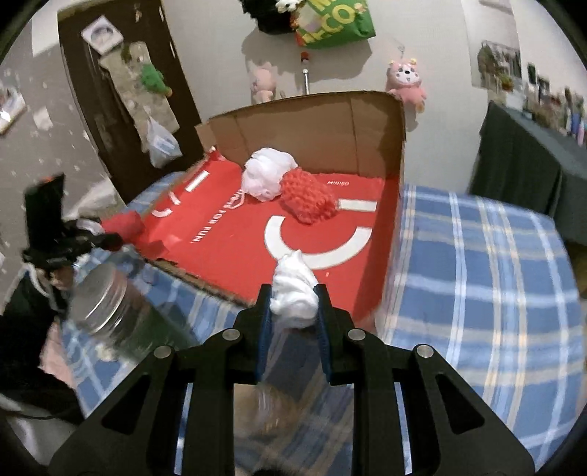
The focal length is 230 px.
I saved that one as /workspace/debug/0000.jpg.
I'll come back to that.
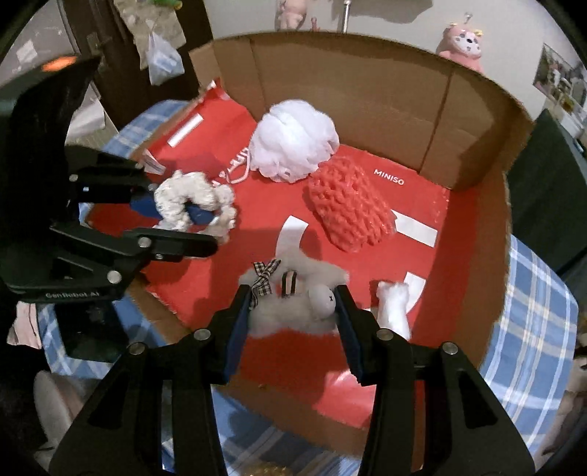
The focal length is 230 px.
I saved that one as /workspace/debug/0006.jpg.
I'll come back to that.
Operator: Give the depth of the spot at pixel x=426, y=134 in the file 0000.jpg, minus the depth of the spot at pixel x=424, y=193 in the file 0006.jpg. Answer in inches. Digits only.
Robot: 27.5
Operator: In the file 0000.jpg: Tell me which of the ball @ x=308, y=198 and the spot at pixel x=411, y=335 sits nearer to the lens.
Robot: spot at pixel x=411, y=335
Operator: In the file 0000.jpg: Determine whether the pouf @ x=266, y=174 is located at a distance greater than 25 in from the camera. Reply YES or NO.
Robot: NO
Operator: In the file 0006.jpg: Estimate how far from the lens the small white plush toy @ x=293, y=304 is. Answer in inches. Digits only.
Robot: 4.0
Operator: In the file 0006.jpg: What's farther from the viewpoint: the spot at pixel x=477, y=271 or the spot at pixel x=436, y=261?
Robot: spot at pixel x=436, y=261
